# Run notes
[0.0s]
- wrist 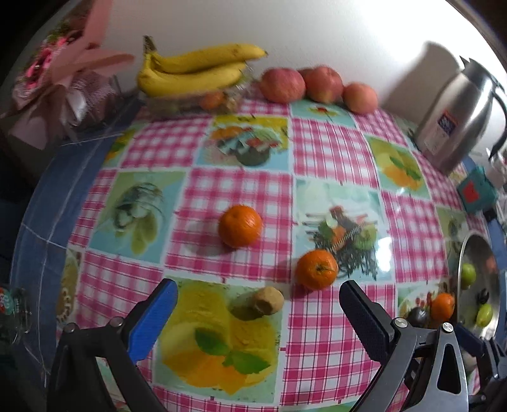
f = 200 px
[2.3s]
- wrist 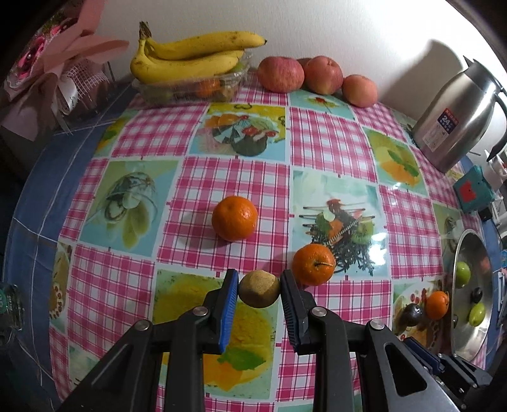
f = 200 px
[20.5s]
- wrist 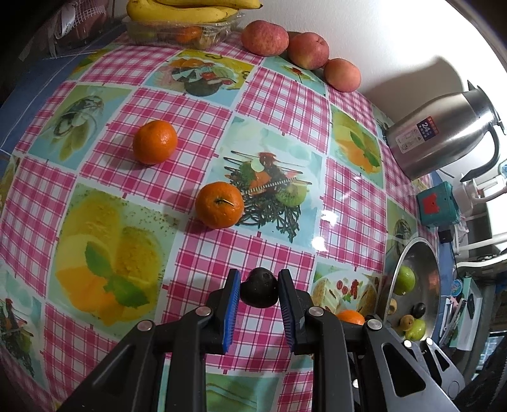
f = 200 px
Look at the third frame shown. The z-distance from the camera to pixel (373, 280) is 8 in.
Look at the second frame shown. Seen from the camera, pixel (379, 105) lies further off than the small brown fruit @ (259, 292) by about 8 in.
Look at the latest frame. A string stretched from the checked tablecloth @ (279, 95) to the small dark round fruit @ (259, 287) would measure 9 in.
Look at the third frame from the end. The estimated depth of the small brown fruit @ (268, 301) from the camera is 6 in.
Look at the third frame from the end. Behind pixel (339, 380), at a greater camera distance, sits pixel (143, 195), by 3 in.
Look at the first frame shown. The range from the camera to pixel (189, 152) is 9 in.
